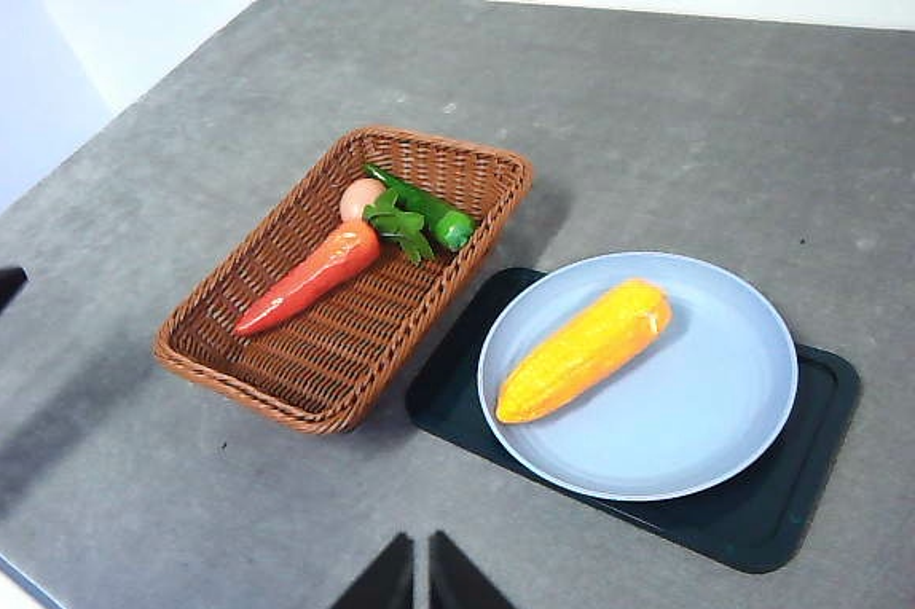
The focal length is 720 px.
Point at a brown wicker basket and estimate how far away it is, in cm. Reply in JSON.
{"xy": [300, 359], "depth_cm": 56.3}
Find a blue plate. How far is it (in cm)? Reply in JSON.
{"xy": [691, 415], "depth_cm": 45.8}
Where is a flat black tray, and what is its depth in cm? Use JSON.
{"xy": [789, 525], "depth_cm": 40.5}
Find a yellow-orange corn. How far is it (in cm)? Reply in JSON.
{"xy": [584, 349], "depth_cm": 46.1}
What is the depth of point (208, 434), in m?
0.555
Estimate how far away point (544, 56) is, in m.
0.752
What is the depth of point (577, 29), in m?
0.765
